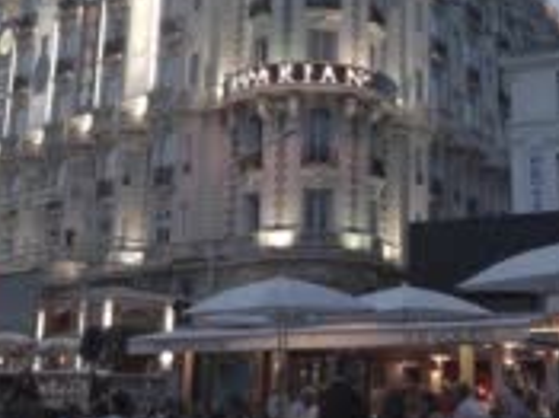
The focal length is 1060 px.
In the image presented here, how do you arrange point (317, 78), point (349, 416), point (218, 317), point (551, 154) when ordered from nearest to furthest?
point (349, 416) → point (218, 317) → point (551, 154) → point (317, 78)

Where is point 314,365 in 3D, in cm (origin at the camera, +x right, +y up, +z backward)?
(115, -468, -3279)

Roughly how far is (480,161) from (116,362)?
63.8 ft

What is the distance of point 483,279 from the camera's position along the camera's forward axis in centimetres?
1281

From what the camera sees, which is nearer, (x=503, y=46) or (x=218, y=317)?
(x=218, y=317)

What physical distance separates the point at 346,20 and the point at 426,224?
15938 mm

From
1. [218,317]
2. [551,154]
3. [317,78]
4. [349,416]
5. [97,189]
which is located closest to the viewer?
[349,416]

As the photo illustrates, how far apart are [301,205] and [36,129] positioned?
57.9 feet

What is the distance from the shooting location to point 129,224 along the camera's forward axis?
46.8 meters

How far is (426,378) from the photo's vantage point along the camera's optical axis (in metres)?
31.3

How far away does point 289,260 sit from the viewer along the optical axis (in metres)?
40.1

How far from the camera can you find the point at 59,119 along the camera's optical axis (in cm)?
5186

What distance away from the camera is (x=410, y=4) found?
4646 centimetres

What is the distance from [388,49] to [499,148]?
454 inches

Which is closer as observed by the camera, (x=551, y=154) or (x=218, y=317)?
(x=218, y=317)

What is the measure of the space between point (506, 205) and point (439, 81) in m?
9.06

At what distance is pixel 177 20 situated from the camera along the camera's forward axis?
1839 inches

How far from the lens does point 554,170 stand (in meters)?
31.3

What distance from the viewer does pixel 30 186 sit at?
52.9m

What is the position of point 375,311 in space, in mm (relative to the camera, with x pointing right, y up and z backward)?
(1423, -1474, -15610)

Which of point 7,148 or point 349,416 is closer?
point 349,416

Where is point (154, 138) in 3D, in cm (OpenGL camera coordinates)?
(-516, 306, -4610)

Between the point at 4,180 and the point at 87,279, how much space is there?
10.7 metres
